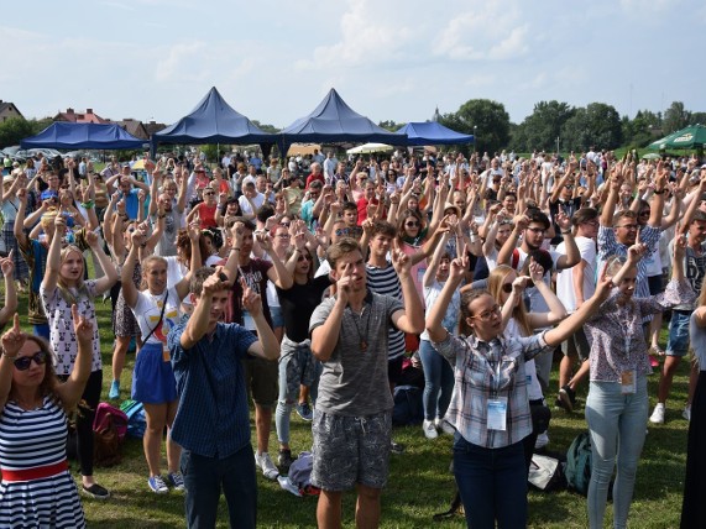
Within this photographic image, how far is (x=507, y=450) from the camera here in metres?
3.50

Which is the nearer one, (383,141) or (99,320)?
(99,320)

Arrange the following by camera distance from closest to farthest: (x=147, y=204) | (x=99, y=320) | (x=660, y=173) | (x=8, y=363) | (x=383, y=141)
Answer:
(x=8, y=363)
(x=660, y=173)
(x=99, y=320)
(x=147, y=204)
(x=383, y=141)

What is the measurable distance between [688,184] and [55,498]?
9.68 metres

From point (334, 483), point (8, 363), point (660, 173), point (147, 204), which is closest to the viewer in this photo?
point (8, 363)

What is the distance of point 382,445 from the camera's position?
377cm

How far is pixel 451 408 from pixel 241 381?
1.11m

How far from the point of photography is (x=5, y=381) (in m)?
3.22

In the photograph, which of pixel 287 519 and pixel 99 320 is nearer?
pixel 287 519

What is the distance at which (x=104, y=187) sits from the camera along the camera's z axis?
13.5 m

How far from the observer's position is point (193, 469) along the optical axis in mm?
3504

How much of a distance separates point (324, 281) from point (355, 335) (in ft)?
5.23

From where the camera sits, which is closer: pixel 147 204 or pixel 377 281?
pixel 377 281

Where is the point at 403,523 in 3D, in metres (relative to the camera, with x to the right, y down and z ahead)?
(0.33, 1.68, 4.57)

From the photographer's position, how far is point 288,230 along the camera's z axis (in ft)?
21.0

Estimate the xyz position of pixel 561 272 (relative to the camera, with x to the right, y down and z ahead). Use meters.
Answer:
(1.84, 0.07, 6.19)

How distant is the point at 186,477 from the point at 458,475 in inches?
53.9

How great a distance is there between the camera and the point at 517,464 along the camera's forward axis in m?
3.51

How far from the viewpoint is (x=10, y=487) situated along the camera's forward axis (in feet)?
10.7

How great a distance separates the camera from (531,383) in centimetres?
485

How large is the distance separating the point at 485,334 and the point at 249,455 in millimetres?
1358

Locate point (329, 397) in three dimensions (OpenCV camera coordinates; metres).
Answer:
(-0.13, 0.71, 3.75)

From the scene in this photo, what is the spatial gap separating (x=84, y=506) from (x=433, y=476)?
97.5 inches
